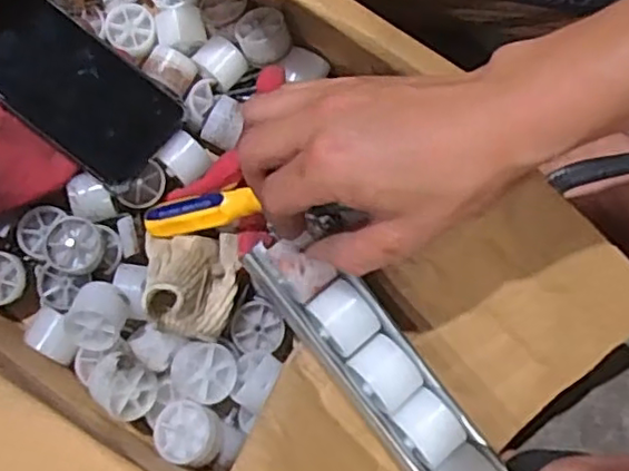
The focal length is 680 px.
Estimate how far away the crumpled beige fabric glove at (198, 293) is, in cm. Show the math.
Edges: (194, 235), (194, 339)
Real size ≈ 6.5 cm
Apparent size = 339 − 235 = 104 px
Distance = focal length × real size ÷ apparent size = 680 × 6.5 ÷ 104 = 42.5 cm
